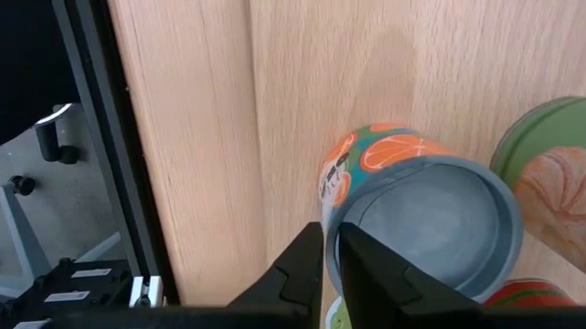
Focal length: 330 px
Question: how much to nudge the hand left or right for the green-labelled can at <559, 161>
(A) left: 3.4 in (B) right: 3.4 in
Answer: B

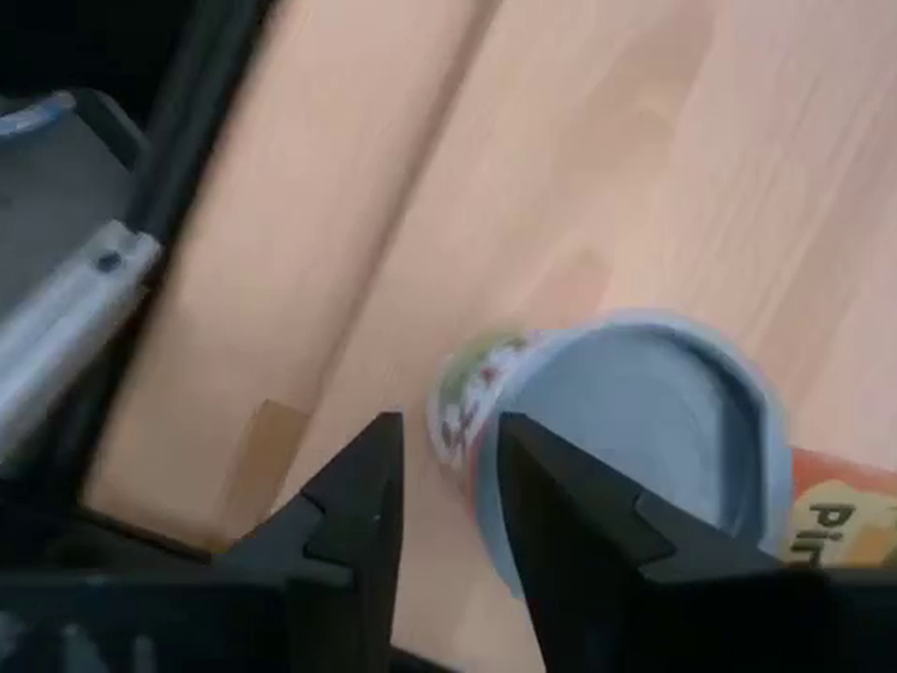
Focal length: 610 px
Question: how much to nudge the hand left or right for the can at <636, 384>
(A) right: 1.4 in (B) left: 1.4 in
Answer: A

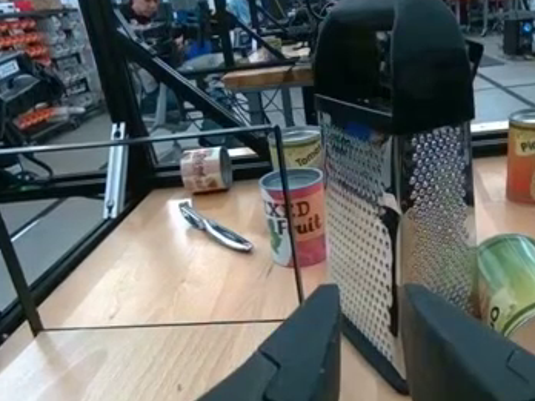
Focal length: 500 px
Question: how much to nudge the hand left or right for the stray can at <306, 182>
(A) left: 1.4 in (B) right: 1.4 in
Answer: A

